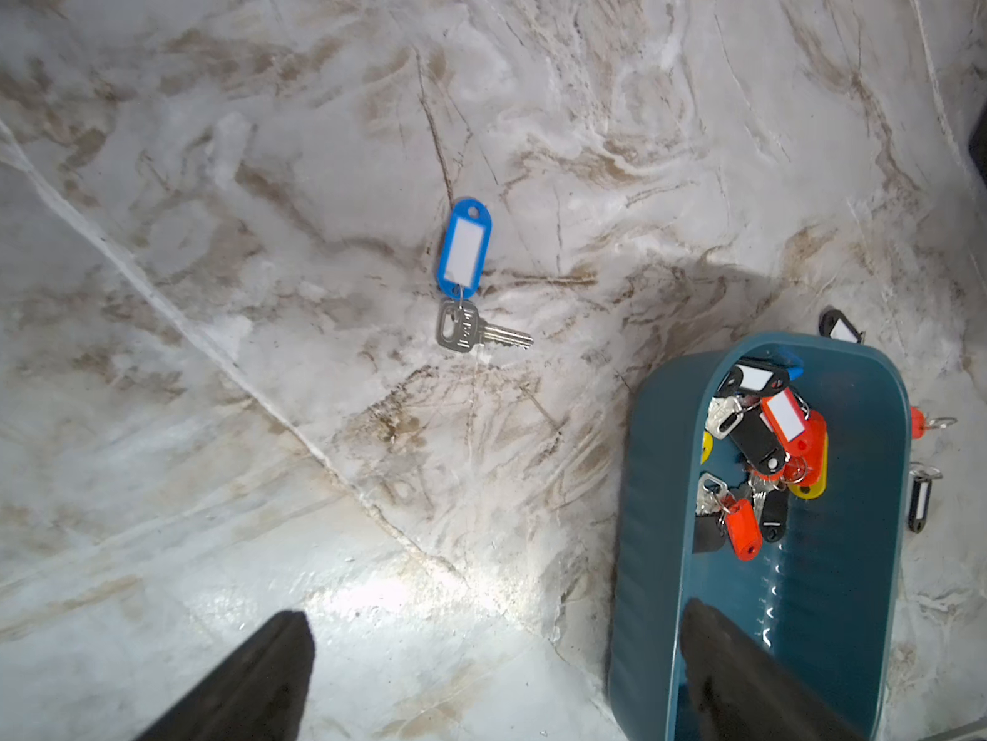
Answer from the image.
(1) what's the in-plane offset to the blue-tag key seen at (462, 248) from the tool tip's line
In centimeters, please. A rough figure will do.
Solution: left: 2 cm, up: 5 cm
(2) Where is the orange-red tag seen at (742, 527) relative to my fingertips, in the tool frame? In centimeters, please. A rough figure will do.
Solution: right: 16 cm, down: 11 cm, forward: 15 cm
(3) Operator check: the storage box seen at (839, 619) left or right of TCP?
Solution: right
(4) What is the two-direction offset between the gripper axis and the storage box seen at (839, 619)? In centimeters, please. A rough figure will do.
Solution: right: 22 cm, down: 16 cm
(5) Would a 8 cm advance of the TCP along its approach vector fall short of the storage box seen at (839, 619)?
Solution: yep
